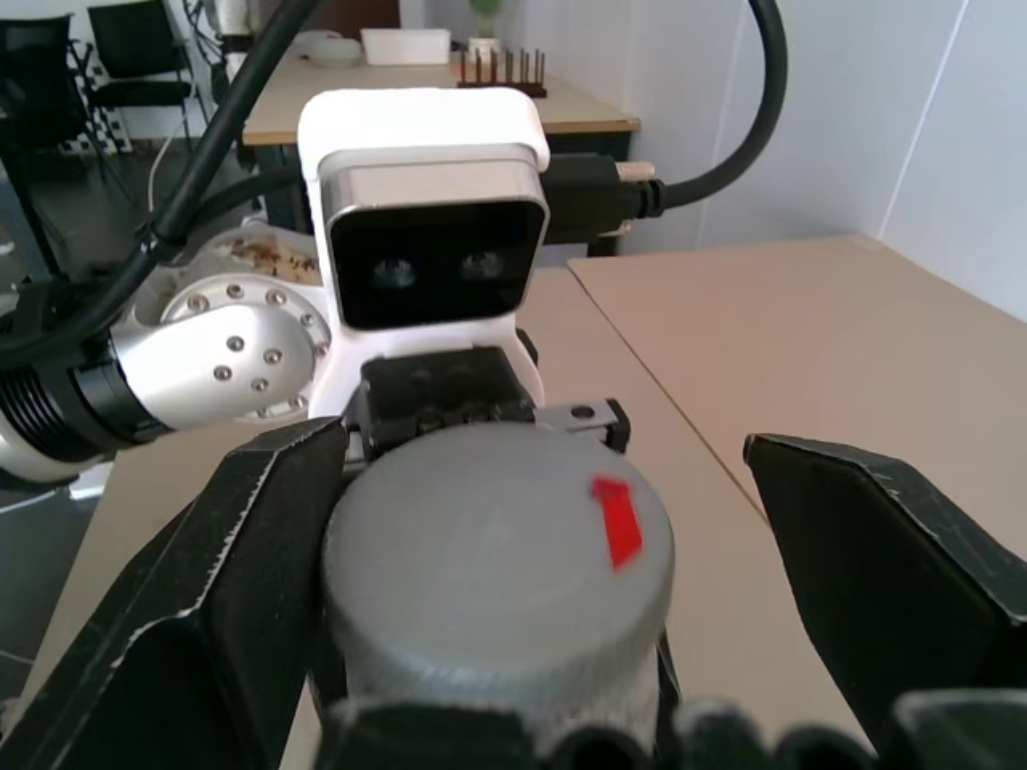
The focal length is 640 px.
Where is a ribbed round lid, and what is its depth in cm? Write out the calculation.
Pixel: (475, 586)
Edge pixels: (324, 549), (671, 580)
Apparent size = sqrt((671 - 324)**2 + (580 - 549)**2) = 348 px
Real size ~ 4.6 cm
Distance = focal length * real size / apparent size = 640 * 4.6 / 348 = 8.5 cm
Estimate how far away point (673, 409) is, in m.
0.484
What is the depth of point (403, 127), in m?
0.119
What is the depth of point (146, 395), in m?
0.199
